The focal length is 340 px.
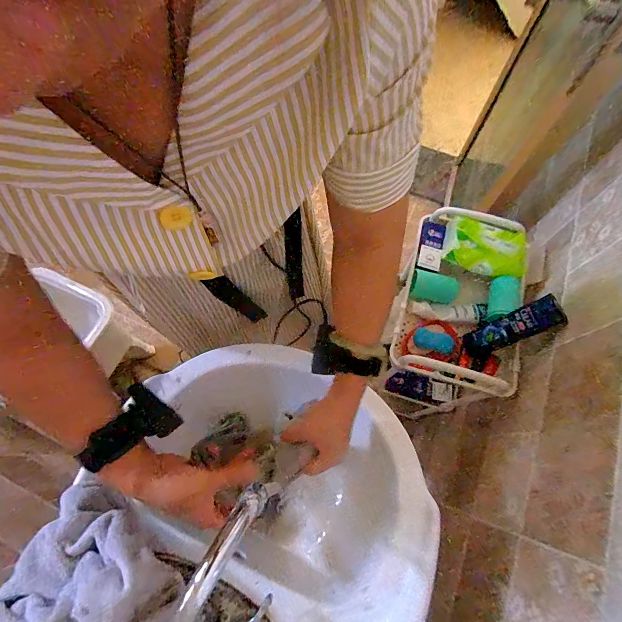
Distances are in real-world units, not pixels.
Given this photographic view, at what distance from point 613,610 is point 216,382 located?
1.766ft

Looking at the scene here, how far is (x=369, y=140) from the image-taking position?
0.884ft

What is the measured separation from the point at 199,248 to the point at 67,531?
1.170 ft

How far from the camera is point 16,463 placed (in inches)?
28.65

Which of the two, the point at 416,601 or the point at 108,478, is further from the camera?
the point at 108,478

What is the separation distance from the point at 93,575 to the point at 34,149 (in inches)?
15.50

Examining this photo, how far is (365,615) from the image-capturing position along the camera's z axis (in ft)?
1.396

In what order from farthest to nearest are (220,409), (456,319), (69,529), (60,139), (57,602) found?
1. (456,319)
2. (220,409)
3. (69,529)
4. (57,602)
5. (60,139)

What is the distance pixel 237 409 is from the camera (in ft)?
1.872

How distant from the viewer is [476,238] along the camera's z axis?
737 mm

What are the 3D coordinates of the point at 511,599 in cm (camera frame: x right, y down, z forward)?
(26.6, 38.3, 45.6)

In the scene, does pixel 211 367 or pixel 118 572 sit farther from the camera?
pixel 211 367

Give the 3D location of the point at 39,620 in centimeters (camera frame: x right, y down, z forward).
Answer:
(-26.1, 29.9, 33.1)

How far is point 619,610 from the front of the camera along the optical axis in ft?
1.067

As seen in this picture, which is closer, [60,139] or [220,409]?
[60,139]

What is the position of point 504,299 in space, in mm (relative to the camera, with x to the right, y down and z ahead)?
(419, -24, 744)

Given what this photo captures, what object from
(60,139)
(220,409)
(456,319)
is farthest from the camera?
(456,319)

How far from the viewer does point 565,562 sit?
1.324ft

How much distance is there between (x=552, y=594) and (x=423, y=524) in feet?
0.498

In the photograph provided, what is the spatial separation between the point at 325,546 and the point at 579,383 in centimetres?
48.1

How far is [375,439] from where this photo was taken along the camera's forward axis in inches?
21.26

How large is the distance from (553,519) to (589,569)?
0.076 metres

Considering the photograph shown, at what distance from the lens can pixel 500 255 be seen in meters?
0.708
